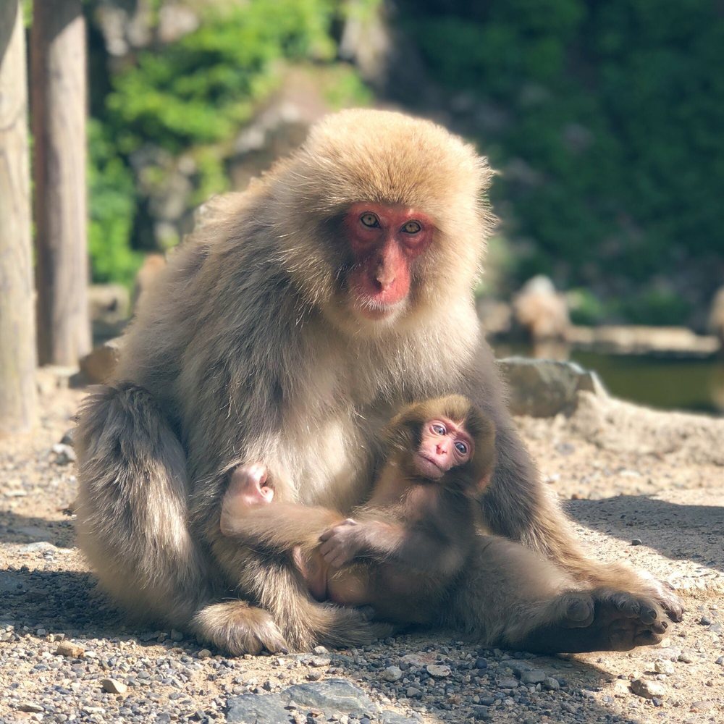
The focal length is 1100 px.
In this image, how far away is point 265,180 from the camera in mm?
4055

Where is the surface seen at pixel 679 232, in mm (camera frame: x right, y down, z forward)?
(5518, -2259, 19125)

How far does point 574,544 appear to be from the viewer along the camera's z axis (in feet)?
12.7

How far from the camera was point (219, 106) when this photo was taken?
15.9m

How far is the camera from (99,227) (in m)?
14.9

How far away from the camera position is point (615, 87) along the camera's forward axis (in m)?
20.5

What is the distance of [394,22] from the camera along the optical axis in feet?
65.7

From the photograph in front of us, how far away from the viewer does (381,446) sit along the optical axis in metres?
3.84

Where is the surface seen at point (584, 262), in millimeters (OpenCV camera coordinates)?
(3731, -1668, 18438)

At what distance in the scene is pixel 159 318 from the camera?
4.02 metres

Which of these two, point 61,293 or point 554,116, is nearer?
point 61,293

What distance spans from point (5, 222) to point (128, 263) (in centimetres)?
902

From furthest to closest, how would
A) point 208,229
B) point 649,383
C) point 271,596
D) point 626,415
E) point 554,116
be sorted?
point 554,116
point 649,383
point 626,415
point 208,229
point 271,596

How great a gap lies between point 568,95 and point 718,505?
16812 mm

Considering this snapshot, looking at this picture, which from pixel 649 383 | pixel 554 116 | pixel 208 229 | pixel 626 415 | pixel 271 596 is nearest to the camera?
pixel 271 596

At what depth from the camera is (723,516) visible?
4.79m

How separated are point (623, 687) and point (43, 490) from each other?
10.5 ft

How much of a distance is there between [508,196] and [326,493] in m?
15.9

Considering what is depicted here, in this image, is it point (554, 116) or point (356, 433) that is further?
point (554, 116)

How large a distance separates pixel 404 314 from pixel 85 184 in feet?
15.5

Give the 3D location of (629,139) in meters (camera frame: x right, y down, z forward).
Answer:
(4.93, -4.10, 20.27)

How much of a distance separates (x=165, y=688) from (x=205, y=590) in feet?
1.71
